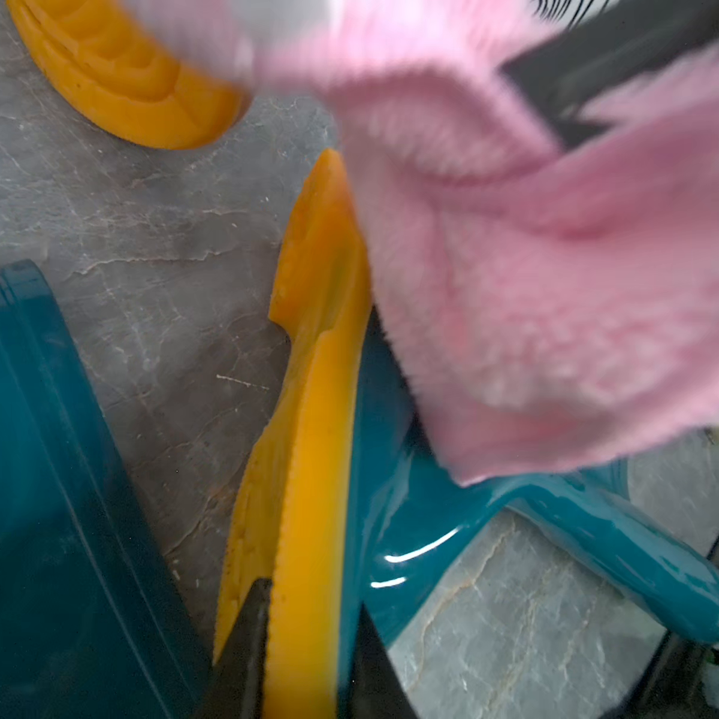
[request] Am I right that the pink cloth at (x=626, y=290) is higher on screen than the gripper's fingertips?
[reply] Yes.
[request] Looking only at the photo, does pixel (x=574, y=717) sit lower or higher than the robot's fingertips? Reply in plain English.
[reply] In the photo, pixel (x=574, y=717) appears lower than the robot's fingertips.
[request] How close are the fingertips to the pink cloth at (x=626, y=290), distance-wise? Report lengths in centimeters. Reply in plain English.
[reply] Distance from the fingertips to the pink cloth at (x=626, y=290): 8.4 centimeters.
